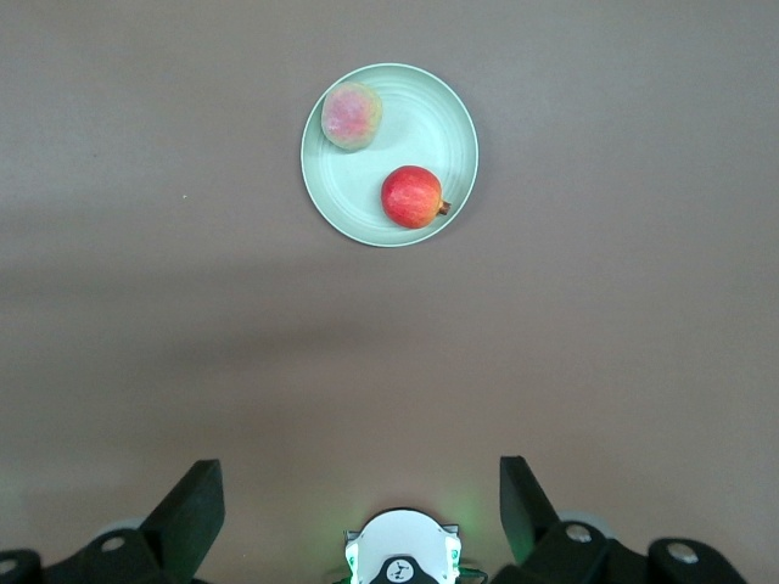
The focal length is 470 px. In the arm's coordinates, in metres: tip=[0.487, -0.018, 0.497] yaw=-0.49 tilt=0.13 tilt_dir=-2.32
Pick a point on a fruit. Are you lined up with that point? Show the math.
Fruit: pixel (412, 201)
Where the gripper would land: (392, 250)
Gap right in the picture ~ 0.025 m
Gap up in the picture ~ 0.070 m
Picture right, in the arm's axes = (cos(yaw), sin(yaw)) = (cos(-0.49), sin(-0.49)) = (0.882, -0.471)
Picture up, in the arm's axes = (-sin(yaw), cos(yaw)) = (0.471, 0.882)
Move = gap right * picture right + gap up * picture up = 0.025 * (0.882, -0.471) + 0.070 * (0.471, 0.882) = (0.055, 0.050) m
New position = tip + move = (0.487, -0.018) + (0.055, 0.050) = (0.542, 0.032) m
Length of the move = sqrt(0.055**2 + 0.050**2) = 0.074 m
Lined up (within 0.02 m)? 0.074 >= 0.02, so no
